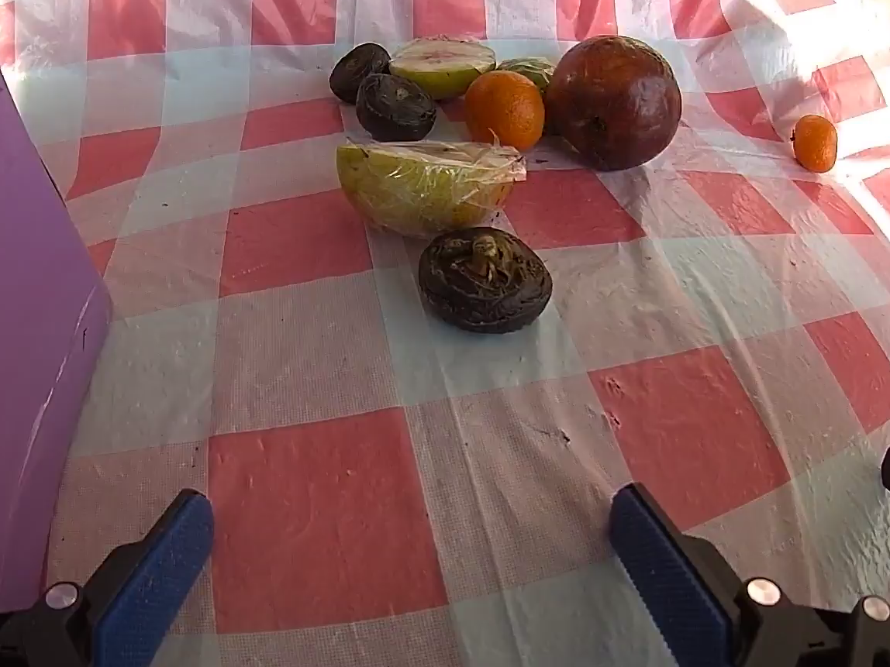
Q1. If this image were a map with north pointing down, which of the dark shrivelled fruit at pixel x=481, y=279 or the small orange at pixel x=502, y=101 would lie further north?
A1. the dark shrivelled fruit

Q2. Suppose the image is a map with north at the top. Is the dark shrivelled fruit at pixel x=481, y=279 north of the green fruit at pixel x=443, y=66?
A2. no

